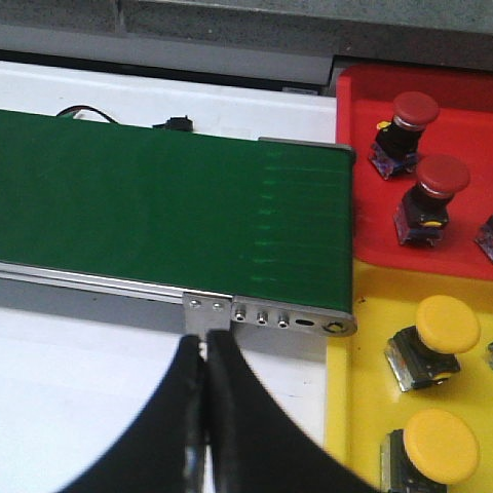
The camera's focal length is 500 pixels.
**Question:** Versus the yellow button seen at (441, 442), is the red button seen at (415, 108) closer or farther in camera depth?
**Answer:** farther

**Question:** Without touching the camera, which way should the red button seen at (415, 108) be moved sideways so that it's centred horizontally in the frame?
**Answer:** left

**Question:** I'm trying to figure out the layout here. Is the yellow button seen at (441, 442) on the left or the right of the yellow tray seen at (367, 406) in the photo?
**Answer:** right

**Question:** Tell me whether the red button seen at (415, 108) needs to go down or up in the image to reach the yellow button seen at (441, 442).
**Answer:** down

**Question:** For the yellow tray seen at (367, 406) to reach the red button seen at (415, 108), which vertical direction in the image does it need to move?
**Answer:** up

